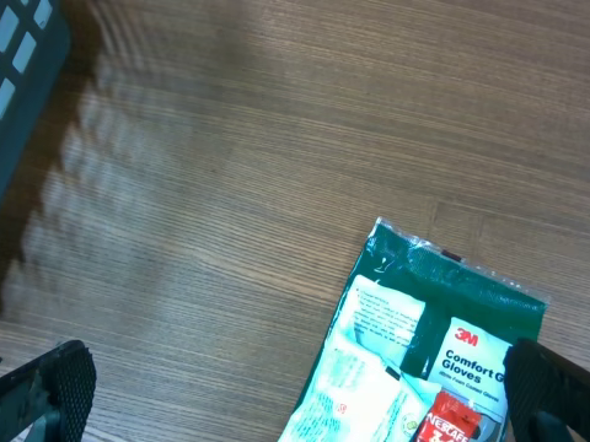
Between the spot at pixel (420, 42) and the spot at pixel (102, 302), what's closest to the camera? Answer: spot at pixel (102, 302)
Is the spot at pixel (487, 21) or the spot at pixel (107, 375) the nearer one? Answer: spot at pixel (107, 375)
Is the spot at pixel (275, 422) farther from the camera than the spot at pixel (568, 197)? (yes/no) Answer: No
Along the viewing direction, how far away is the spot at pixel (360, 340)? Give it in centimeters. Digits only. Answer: 26.8
